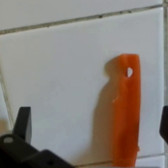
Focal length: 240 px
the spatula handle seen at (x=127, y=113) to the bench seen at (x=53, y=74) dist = 2.2 inches
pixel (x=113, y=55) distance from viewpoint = 6.4 inches
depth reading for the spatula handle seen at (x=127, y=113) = 6.6 inches
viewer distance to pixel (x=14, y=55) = 6.1 inches
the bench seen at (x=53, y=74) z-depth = 6.4 inches
